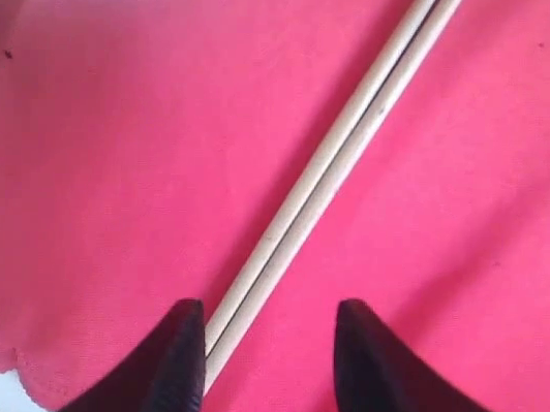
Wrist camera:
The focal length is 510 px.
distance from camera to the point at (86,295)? 20.0 centimetres
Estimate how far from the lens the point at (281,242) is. 18.6 centimetres
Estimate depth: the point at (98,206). 19.1 centimetres
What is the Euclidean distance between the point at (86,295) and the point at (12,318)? 3.3 centimetres
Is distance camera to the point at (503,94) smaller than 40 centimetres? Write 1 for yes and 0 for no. 1
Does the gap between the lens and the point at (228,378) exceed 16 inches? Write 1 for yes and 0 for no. 0
